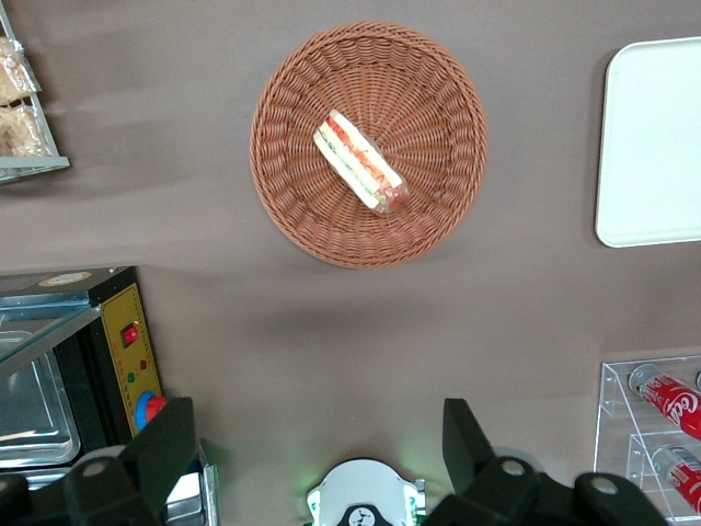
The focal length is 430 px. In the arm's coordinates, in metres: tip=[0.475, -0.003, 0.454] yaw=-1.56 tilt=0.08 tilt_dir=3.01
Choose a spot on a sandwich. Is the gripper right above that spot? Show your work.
Sandwich: pixel (362, 163)
Going straight down, the gripper lands at: (346, 229)
Error right in the picture: about 0.022 m
Error up in the picture: about 0.089 m
Picture right, in the arm's axes = (cos(yaw), sin(yaw)) = (cos(-1.56), sin(-1.56)) = (0.011, -1.000)
Picture up, in the arm's axes = (-sin(yaw), cos(yaw)) = (1.000, 0.011)
Move = error right * picture right + error up * picture up = 0.022 * (0.011, -1.000) + 0.089 * (1.000, 0.011) = (0.089, -0.021) m
Goal = tip + move = (0.475, -0.003) + (0.089, -0.021) = (0.564, -0.024) m
Length of the move = sqrt(0.089^2 + (-0.021)^2) = 0.091 m
Lined up (within 0.02 m)? 0.091 >= 0.02, so no
